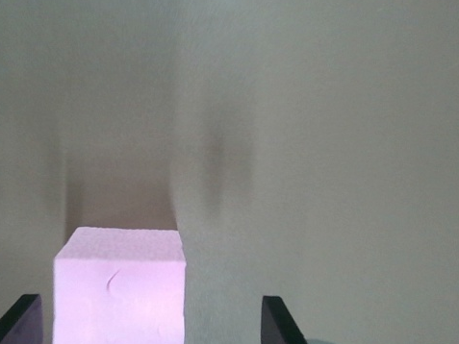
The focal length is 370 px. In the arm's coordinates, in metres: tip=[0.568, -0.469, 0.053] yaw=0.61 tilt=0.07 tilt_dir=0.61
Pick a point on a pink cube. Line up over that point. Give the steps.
Pink cube: at (119, 311)
Spot straight below the gripper: (151, 316)
Offset right in the image ~ -0.013 m
Offset up in the image ~ 0.008 m
Image right, in the arm's axes = (cos(yaw), sin(yaw)) = (cos(0.61), sin(0.61)) = (0.820, 0.573)
Image up, in the arm's axes = (-sin(yaw), cos(yaw)) = (-0.573, 0.820)
Move = offset right * image right + offset up * image up = -0.013 * (0.820, 0.573) + 0.008 * (-0.573, 0.820) = (-0.015, -0.001) m
Goal = tip + move = (0.568, -0.469) + (-0.015, -0.001) = (0.553, -0.470) m
Length of the move = sqrt((-0.015)**2 + (-0.001)**2) = 0.015 m
Lined up already (within 0.02 m)? 0.015 < 0.02, so yes
